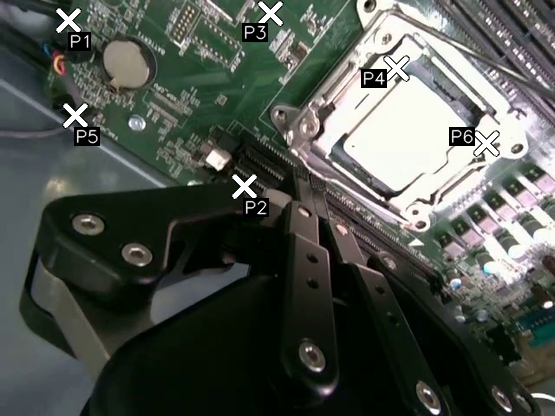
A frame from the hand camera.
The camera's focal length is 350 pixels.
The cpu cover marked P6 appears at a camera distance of 15 cm.
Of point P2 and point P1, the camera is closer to point P2.
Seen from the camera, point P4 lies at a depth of 14 cm.
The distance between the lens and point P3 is 14 cm.
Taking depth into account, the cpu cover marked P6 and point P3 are 11 cm apart.
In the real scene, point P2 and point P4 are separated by 8 cm, point to point.
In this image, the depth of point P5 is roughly 15 cm.
